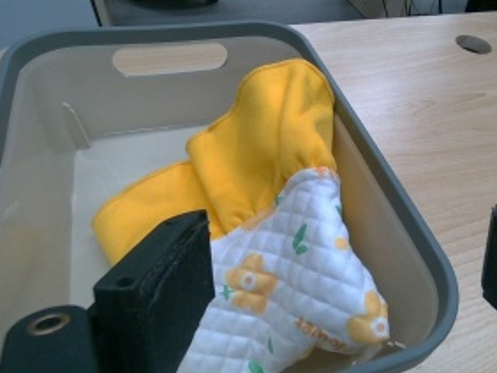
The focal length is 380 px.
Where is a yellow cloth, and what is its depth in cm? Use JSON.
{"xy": [268, 141], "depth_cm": 20.9}
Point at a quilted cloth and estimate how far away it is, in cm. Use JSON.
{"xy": [298, 303], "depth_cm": 17.6}
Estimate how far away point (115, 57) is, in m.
0.302
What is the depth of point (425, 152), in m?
0.354
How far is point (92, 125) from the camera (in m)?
0.299
